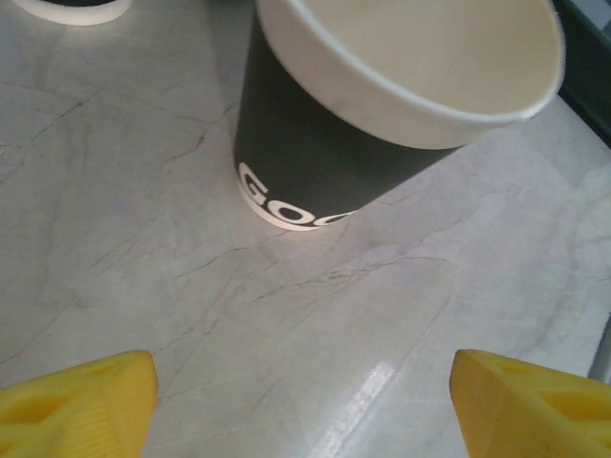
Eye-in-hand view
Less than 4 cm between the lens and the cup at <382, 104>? No
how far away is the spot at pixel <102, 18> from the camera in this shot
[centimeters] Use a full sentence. The camera sees the spot at pixel <102, 18> at a depth of 17.9 cm.
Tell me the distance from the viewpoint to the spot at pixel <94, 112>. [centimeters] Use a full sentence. The z-distance from the camera to the spot at pixel <94, 112> is 16.6 cm.
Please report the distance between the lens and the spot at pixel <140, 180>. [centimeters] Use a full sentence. Seen from the camera, the spot at pixel <140, 180> lies at a depth of 16.3 cm.
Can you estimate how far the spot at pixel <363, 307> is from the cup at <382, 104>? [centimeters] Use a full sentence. Measured point to point, the cup at <382, 104> and the spot at pixel <363, 307> are 11.8 cm apart.
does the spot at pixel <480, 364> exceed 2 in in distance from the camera Yes
